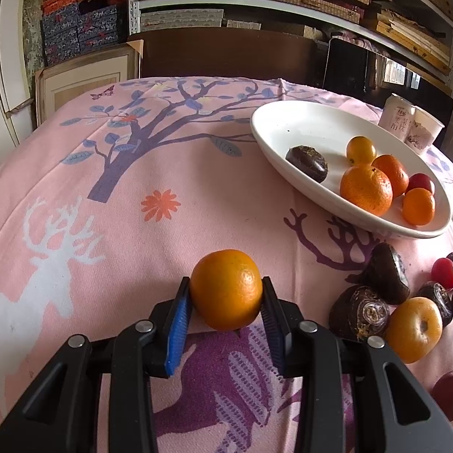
Would you mind estimating how wide the orange is, in centimetres? 3.5
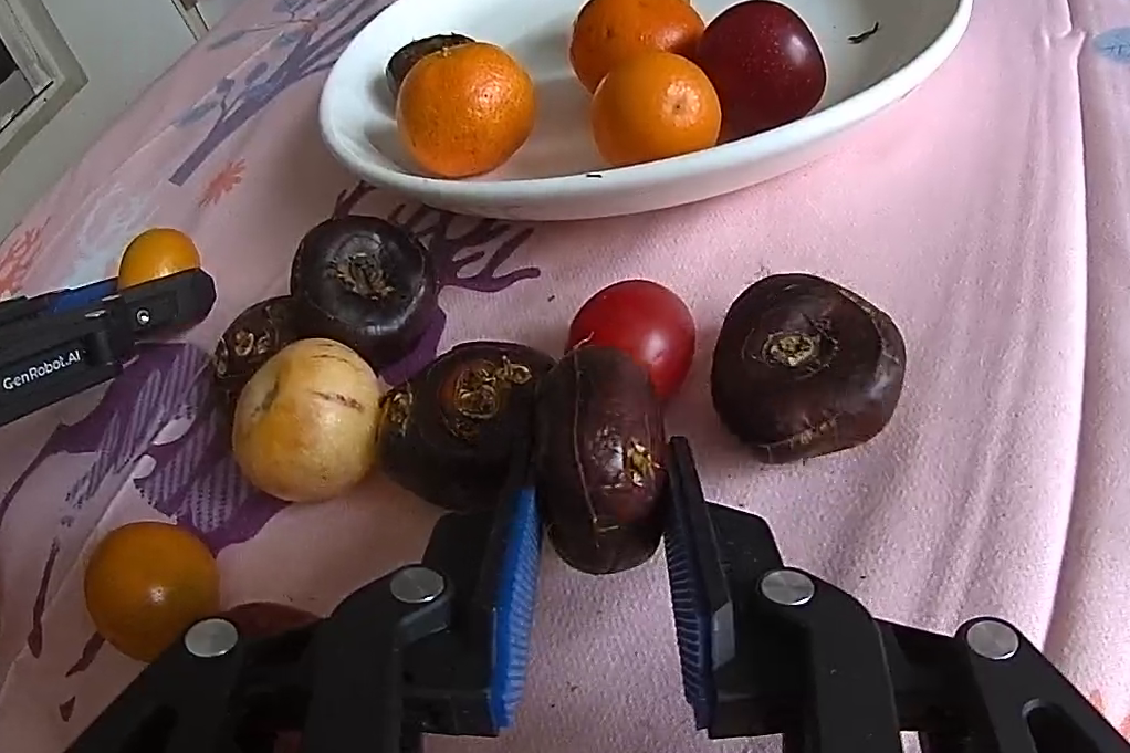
Would you mind estimating how wide the dark fruit is, in centimetres? 2.2
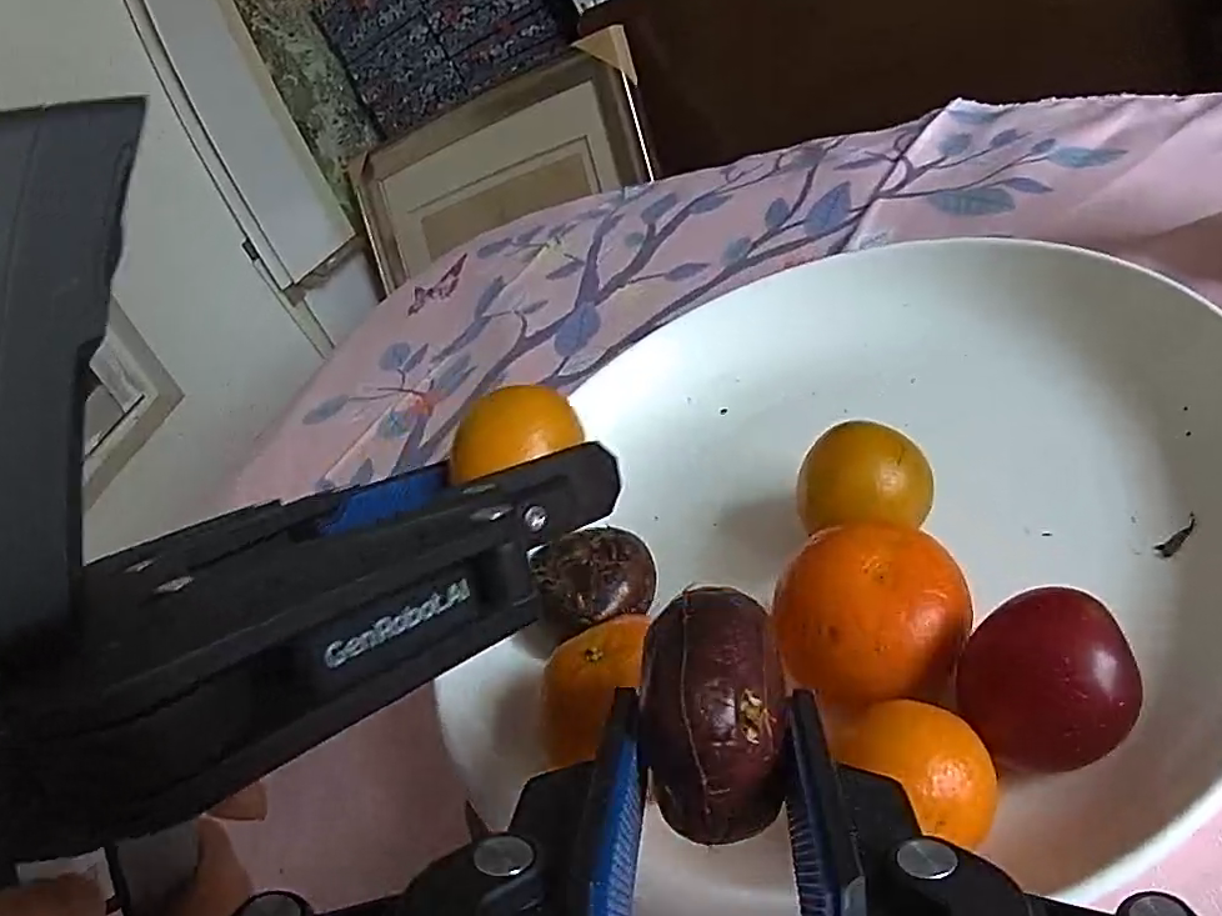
Would you mind estimating how wide the dark brown fruit at (x=712, y=711) is, in centimetres? 2.0
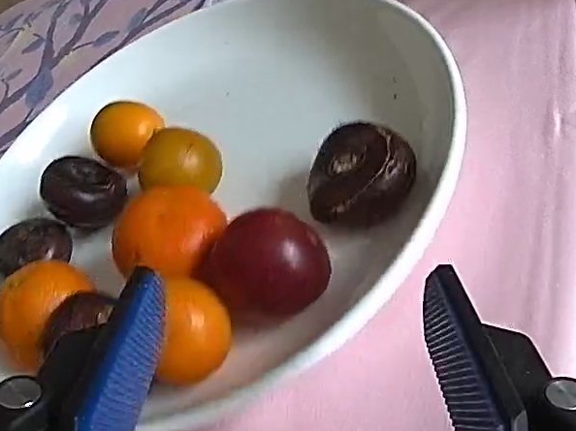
Would you mind estimating how wide the dark red plum is, in centimetres? 3.8
